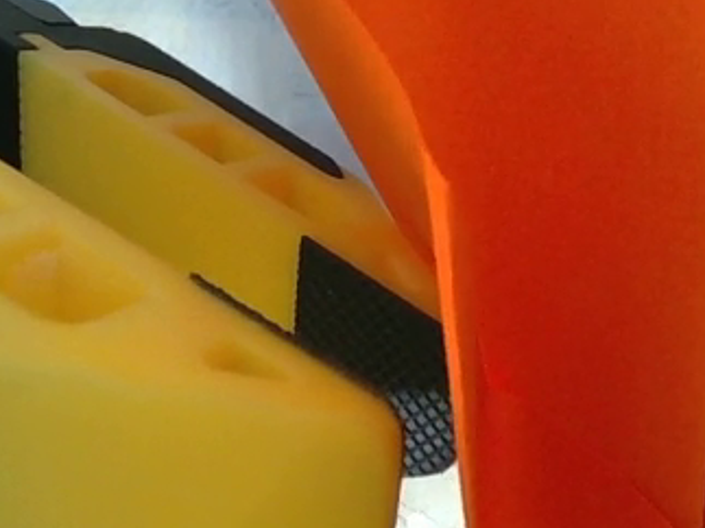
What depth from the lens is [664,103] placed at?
2.93 inches

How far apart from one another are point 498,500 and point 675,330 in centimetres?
3.0

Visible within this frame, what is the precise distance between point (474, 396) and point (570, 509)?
0.059ft

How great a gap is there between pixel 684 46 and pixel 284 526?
5.2 cm

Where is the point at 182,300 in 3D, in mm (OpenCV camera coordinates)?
(-13, 3, 68)

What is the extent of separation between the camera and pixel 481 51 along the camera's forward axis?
0.089 meters

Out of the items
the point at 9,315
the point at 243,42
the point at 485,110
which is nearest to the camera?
the point at 9,315

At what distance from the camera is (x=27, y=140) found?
0.107 m

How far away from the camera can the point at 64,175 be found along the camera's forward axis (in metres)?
0.106

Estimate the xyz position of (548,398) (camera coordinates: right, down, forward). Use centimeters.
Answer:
(2.1, 1.4, 9.0)

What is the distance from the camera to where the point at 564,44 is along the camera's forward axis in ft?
0.267

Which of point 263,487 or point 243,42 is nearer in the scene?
point 263,487

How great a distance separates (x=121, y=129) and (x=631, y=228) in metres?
0.057

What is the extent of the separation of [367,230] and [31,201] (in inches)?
1.52

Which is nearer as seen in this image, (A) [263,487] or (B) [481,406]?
(A) [263,487]

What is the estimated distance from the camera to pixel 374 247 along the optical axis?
0.096 metres

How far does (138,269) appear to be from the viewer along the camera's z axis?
0.229 ft

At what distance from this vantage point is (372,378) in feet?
0.302

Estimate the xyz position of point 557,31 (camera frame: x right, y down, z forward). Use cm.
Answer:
(2.0, -2.3, 8.2)

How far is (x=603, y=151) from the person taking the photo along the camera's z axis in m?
0.080

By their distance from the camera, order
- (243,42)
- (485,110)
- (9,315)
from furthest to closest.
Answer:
(243,42), (485,110), (9,315)

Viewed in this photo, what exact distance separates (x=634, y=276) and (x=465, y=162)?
23 millimetres

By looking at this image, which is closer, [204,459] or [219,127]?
[204,459]
